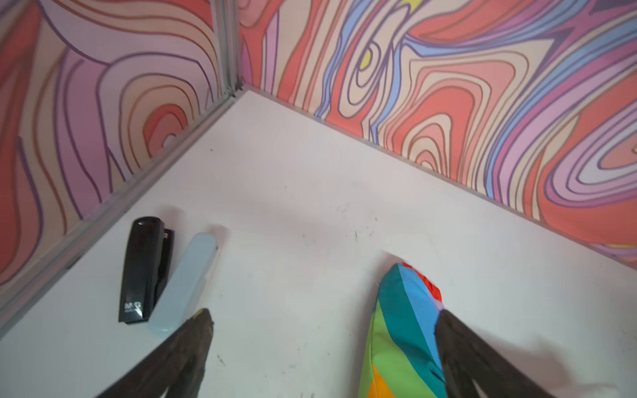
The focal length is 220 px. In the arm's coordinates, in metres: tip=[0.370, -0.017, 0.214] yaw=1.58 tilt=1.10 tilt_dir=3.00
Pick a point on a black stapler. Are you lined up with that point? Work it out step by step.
Black stapler: at (144, 268)
Where the gripper would land, going straight down: (268, 347)
Error right in the picture ~ -0.138 m
Error up in the picture ~ 0.061 m
Picture right, in the arm's axes = (cos(yaw), sin(yaw)) = (cos(1.58), sin(1.58)) = (-0.009, 1.000)
Picture up, in the arm's axes = (-sin(yaw), cos(yaw)) = (-1.000, -0.009)
Move = error right * picture right + error up * picture up = -0.138 * (-0.009, 1.000) + 0.061 * (-1.000, -0.009) = (-0.060, -0.139) m
New position = tip + move = (0.370, -0.017) + (-0.060, -0.139) = (0.310, -0.156) m
Length of the move = sqrt((-0.060)**2 + (-0.139)**2) = 0.151 m
Lined up (within 0.02 m)? 0.151 >= 0.02, so no
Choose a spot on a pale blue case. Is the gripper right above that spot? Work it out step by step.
Pale blue case: at (186, 282)
Where the gripper would land, going straight down: (268, 347)
Error right in the picture ~ -0.095 m
Error up in the picture ~ 0.051 m
Picture right, in the arm's axes = (cos(yaw), sin(yaw)) = (cos(1.58), sin(1.58)) = (-0.009, 1.000)
Picture up, in the arm's axes = (-sin(yaw), cos(yaw)) = (-1.000, -0.009)
Move = error right * picture right + error up * picture up = -0.095 * (-0.009, 1.000) + 0.051 * (-1.000, -0.009) = (-0.050, -0.095) m
New position = tip + move = (0.370, -0.017) + (-0.050, -0.095) = (0.320, -0.112) m
Length of the move = sqrt((-0.050)**2 + (-0.095)**2) = 0.107 m
Lined up (within 0.02 m)? 0.107 >= 0.02, so no
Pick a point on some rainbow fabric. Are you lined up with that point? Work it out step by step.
Rainbow fabric: at (403, 330)
Where the gripper would land, going straight down: (268, 347)
Error right in the picture ~ 0.146 m
Error up in the picture ~ 0.015 m
Picture right, in the arm's axes = (cos(yaw), sin(yaw)) = (cos(1.58), sin(1.58)) = (-0.009, 1.000)
Picture up, in the arm's axes = (-sin(yaw), cos(yaw)) = (-1.000, -0.009)
Move = error right * picture right + error up * picture up = 0.146 * (-0.009, 1.000) + 0.015 * (-1.000, -0.009) = (-0.016, 0.146) m
New position = tip + move = (0.370, -0.017) + (-0.016, 0.146) = (0.354, 0.129) m
Length of the move = sqrt((-0.016)**2 + 0.146**2) = 0.147 m
Lined up (within 0.02 m)? 0.147 >= 0.02, so no
